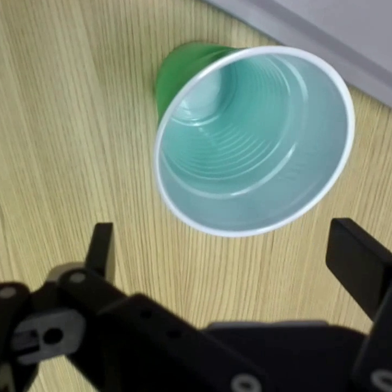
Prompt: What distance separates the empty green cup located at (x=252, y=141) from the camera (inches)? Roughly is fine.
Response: 10 in

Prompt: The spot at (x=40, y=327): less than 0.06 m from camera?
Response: nope

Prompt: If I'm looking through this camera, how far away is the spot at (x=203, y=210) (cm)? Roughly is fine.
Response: 21 cm

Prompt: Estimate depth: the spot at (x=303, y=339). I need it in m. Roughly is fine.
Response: 0.10 m

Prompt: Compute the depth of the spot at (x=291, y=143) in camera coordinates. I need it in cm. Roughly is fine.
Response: 23 cm

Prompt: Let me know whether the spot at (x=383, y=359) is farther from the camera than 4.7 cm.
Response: yep

